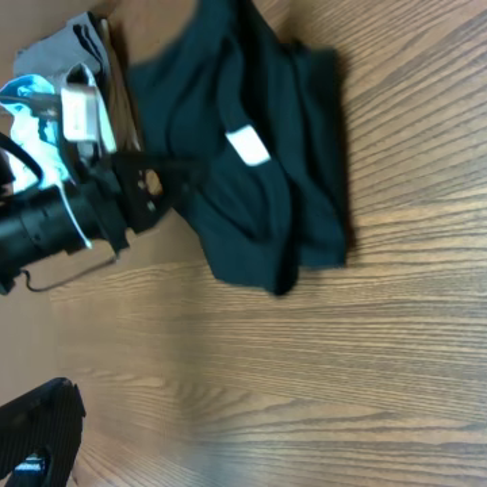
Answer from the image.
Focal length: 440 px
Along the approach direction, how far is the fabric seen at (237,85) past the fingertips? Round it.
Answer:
30 cm
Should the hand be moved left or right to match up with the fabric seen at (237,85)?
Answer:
Left
